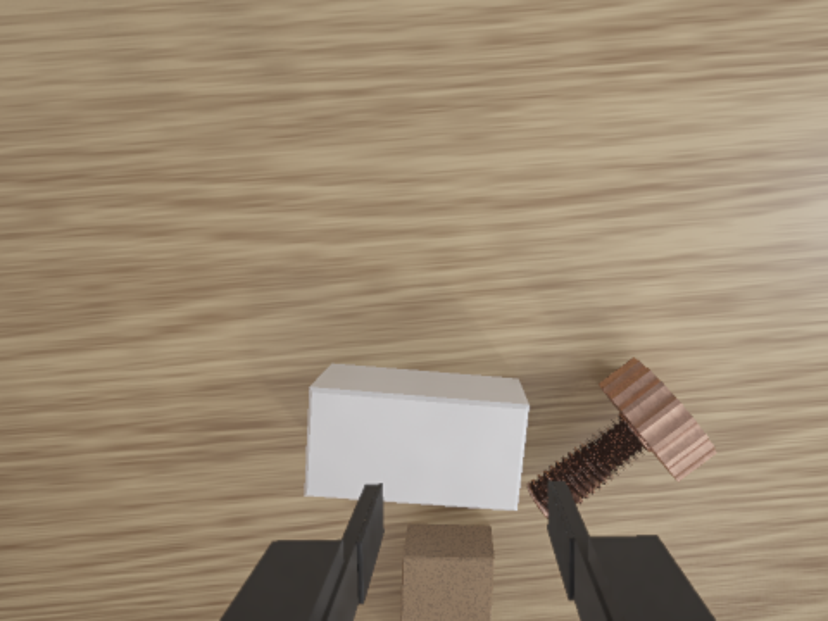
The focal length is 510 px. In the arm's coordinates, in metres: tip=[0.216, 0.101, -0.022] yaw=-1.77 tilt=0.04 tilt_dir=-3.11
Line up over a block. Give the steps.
Block: pixel (416, 437)
Where the gripper would land: (463, 422)
Gap right in the image ≈ -0.017 m
Gap up in the image ≈ -0.006 m
Image right, in the arm's axes = (cos(yaw), sin(yaw)) = (cos(-1.77), sin(-1.77)) = (-0.198, -0.980)
Image up, in the arm's axes = (-sin(yaw), cos(yaw)) = (0.980, -0.198)
Move = gap right * image right + gap up * image up = -0.017 * (-0.198, -0.980) + (-0.006) * (0.980, -0.198) = (-0.003, 0.018) m
Goal = tip + move = (0.216, 0.101) + (-0.003, 0.018) = (0.213, 0.119) m
Length of the move = sqrt((-0.003)^2 + 0.018^2) = 0.018 m
Lined up to begin with (within 0.02 m)? 0.018 < 0.02, so yes
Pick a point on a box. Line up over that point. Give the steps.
Box: pixel (447, 573)
Where the gripper would land: (463, 422)
Gap right in the image ≈ -0.007 m
Gap up in the image ≈ -0.071 m
Image right, in the arm's axes = (cos(yaw), sin(yaw)) = (cos(-1.77), sin(-1.77)) = (-0.198, -0.980)
Image up, in the arm's axes = (-sin(yaw), cos(yaw)) = (0.980, -0.198)
Move = gap right * image right + gap up * image up = -0.007 * (-0.198, -0.980) + (-0.071) * (0.980, -0.198) = (-0.068, 0.021) m
Goal = tip + move = (0.216, 0.101) + (-0.068, 0.021) = (0.148, 0.122) m
Length of the move = sqrt((-0.068)^2 + 0.021^2) = 0.071 m
Lined up to begin with (within 0.02 m)? 0.071 >= 0.02, so no
